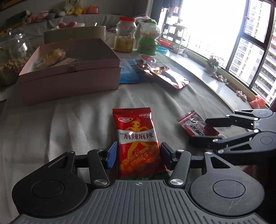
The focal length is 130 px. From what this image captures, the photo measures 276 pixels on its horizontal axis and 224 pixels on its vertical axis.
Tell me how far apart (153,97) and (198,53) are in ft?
10.336

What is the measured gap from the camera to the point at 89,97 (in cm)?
22.8

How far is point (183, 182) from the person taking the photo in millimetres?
61

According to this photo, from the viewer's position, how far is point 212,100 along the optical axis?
12.07 inches

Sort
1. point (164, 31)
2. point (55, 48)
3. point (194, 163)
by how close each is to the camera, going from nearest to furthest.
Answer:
point (194, 163) → point (55, 48) → point (164, 31)

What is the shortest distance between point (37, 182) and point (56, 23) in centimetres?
216.4

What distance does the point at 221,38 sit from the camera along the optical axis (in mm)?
2004

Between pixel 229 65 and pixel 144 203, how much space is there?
298.9 cm

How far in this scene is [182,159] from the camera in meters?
0.085

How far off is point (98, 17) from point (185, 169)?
2217 mm

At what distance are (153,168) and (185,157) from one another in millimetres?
50

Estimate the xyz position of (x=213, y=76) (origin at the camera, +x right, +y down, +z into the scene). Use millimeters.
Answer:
(1518, -738, 2188)

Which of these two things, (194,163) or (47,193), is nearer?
(47,193)

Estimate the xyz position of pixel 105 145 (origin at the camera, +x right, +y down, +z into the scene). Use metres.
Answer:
(-0.042, 0.041, 0.161)

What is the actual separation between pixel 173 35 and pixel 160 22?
604 mm

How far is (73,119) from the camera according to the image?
18.2cm

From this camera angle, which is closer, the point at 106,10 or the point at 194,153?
the point at 194,153

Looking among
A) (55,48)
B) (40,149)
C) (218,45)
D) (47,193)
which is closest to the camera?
(47,193)

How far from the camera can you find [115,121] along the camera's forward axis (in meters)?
0.171

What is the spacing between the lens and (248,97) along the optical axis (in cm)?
178.3

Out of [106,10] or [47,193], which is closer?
[47,193]

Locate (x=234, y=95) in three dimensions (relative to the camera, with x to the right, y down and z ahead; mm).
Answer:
(1733, -323, 1818)

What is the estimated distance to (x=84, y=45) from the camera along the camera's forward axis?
0.323 metres
